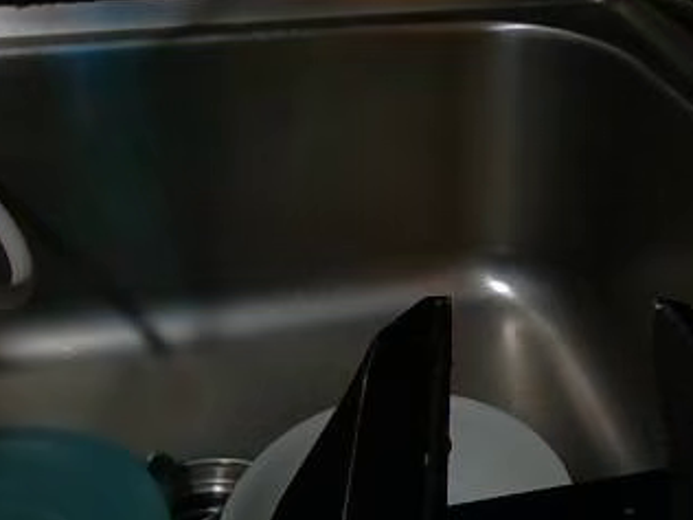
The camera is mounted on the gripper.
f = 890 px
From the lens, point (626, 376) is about 45.7 centimetres away.
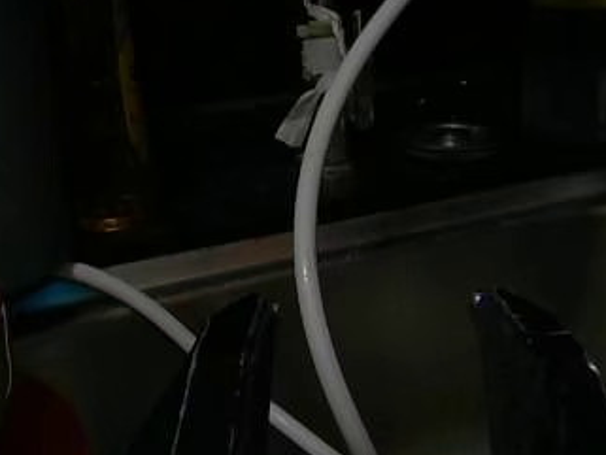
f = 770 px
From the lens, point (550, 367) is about 8.3 centimetres away.
